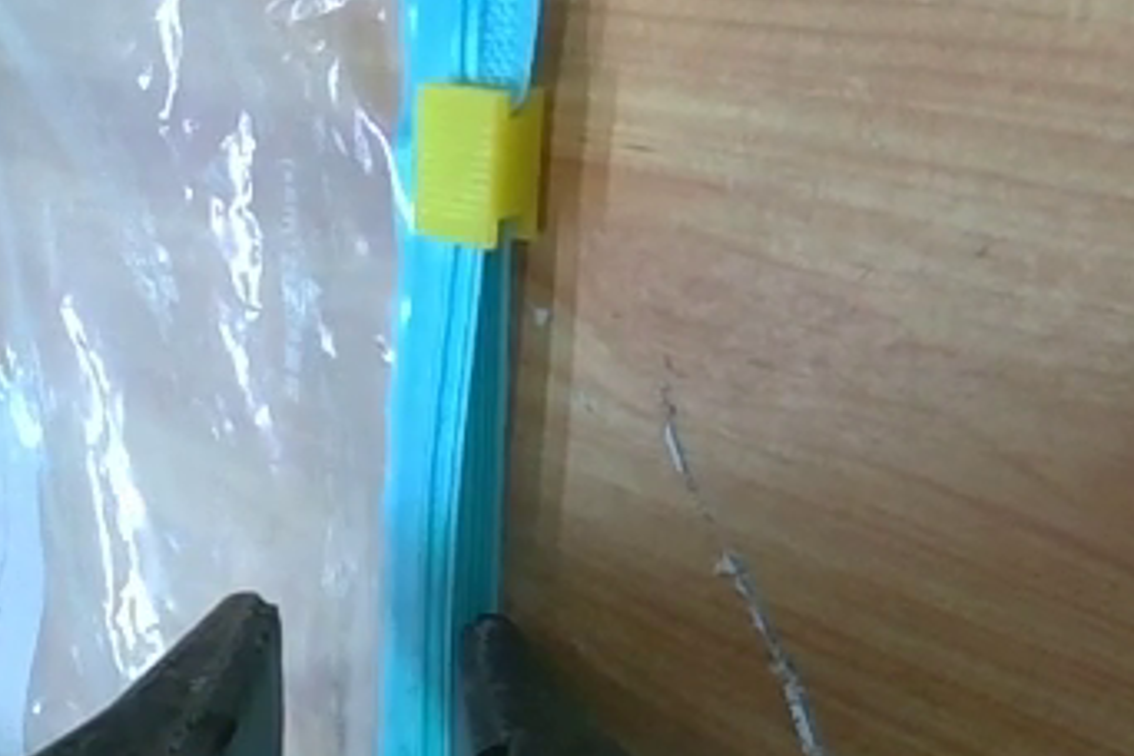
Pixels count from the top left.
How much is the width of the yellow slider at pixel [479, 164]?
roughly 1.2 cm
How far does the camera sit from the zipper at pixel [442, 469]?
The depth is 14.4 cm.
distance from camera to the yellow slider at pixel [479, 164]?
Its depth is about 13.2 cm.
